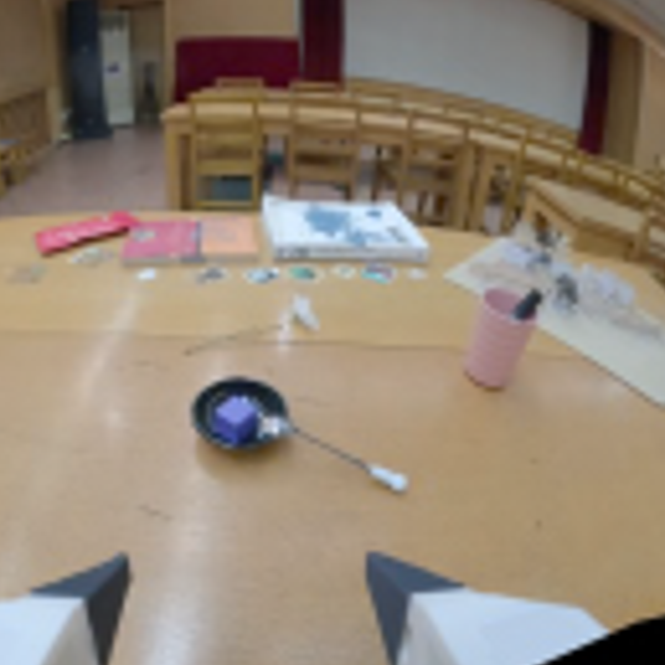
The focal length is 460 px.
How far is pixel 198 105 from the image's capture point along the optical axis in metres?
2.354

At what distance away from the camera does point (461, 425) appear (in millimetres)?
487

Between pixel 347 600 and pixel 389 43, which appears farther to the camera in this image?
pixel 389 43

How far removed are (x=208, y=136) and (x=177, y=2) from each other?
415.1cm

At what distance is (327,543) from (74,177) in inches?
167.33

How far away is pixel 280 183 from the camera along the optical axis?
11.302 ft

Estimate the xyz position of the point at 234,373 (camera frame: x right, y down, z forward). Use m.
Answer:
(-0.111, 0.047, 0.504)

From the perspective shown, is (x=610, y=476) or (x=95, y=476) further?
(x=610, y=476)

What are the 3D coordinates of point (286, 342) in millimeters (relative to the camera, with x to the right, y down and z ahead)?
(-57, 13, 564)

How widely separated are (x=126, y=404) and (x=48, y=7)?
5.994m

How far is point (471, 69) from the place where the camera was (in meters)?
5.085

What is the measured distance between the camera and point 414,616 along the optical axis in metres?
0.093

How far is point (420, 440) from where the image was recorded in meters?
0.461

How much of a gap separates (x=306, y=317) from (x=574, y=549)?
44.4 cm

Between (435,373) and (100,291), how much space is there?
492mm

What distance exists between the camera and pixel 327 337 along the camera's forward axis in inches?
23.03

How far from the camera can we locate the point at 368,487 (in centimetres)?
40.3

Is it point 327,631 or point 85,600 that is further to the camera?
point 327,631

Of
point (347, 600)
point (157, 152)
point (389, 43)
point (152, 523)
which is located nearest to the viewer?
point (347, 600)

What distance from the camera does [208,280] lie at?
0.666 m

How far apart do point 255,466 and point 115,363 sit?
223 mm

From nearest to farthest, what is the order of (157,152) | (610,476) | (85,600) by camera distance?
(85,600)
(610,476)
(157,152)

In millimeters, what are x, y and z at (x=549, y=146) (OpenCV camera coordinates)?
(1582, -1274, 2688)
